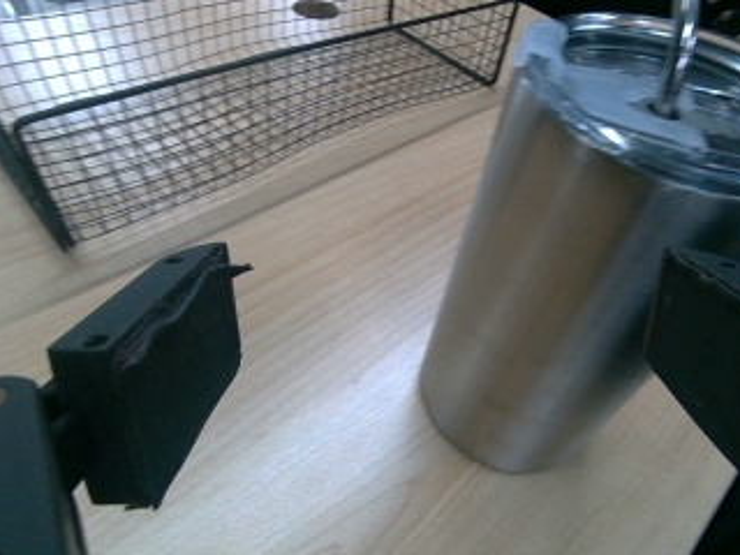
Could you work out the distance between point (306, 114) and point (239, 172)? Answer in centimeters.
~9.0 cm

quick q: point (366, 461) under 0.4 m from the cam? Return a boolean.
true

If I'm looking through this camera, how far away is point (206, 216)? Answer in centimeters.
~32.9 cm

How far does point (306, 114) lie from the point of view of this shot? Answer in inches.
~16.3 in

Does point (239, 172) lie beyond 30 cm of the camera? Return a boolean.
true

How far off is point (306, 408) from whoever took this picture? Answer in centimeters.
~24.8 cm

